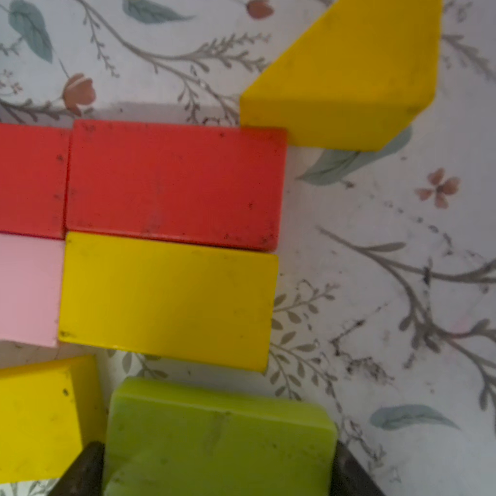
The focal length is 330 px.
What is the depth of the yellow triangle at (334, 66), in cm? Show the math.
True size ≈ 3.4 cm
Edges: (274, 62), (437, 75)
Apparent size = √((437 - 274)² + (75 - 62)²) = 164 px
Distance from the camera = focal length × true size / apparent size = 330 × 3.4 / 164 = 6.8 cm
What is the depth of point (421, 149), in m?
0.095
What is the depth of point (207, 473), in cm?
8.4
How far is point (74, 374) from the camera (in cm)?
9.8
